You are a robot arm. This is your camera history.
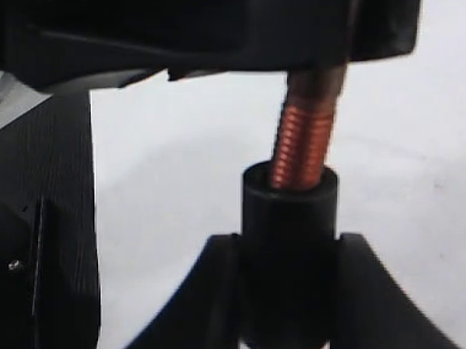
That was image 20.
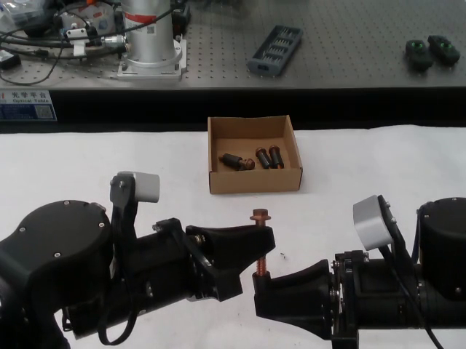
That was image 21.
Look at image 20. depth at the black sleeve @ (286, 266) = 0.105 m.
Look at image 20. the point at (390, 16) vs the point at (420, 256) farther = The point at (420, 256).
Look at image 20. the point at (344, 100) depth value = 0.374 m.
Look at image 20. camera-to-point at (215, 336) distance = 0.084 m.
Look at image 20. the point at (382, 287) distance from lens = 0.095 m.
